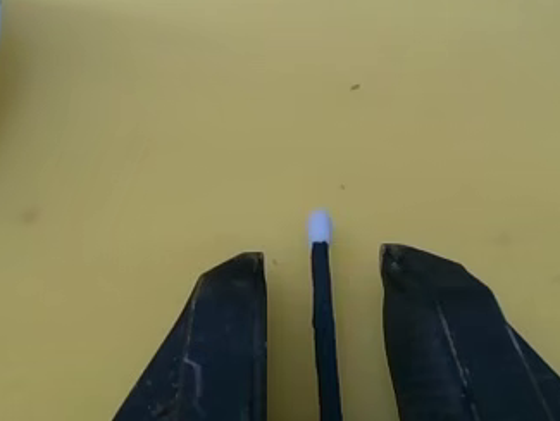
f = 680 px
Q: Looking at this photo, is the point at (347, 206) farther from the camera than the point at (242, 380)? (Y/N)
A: Y.
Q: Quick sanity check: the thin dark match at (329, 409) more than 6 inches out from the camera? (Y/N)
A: N.
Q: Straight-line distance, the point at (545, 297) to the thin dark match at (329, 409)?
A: 1.4 inches.
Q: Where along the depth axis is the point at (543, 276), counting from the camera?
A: 3.9 inches.
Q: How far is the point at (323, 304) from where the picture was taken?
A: 3.8 inches.
